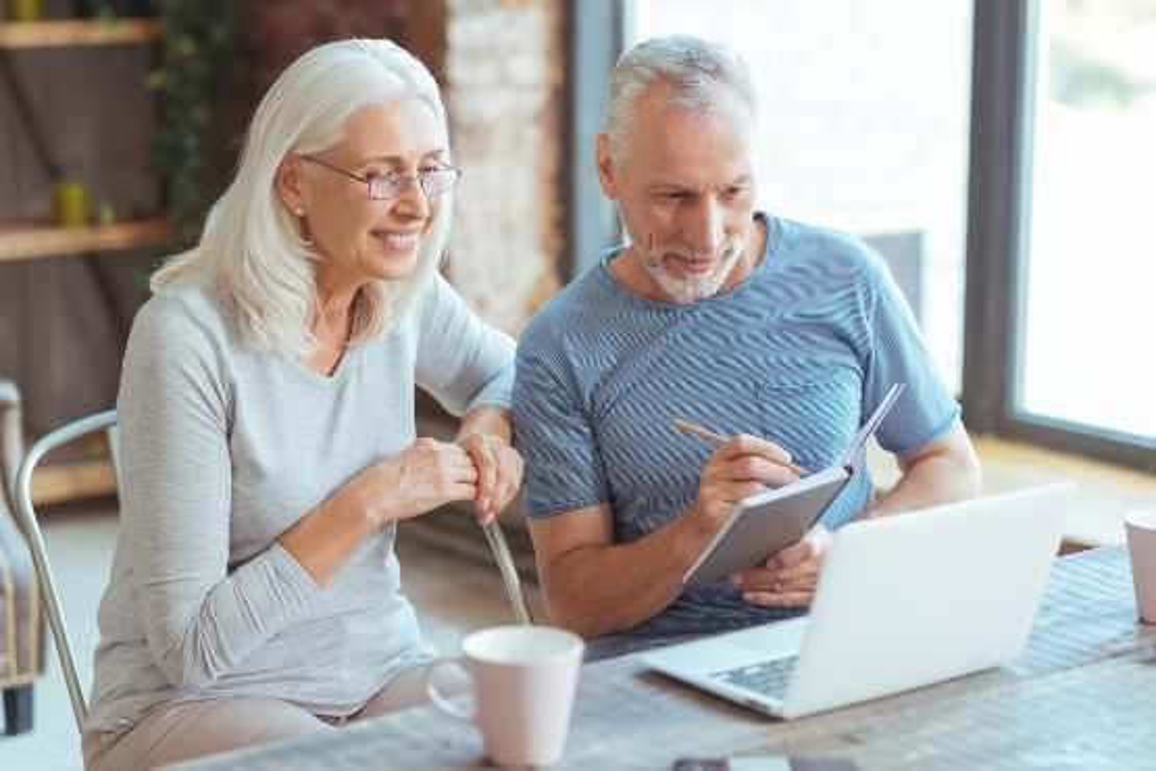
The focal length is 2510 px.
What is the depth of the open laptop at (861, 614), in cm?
192.3
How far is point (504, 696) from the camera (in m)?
1.795
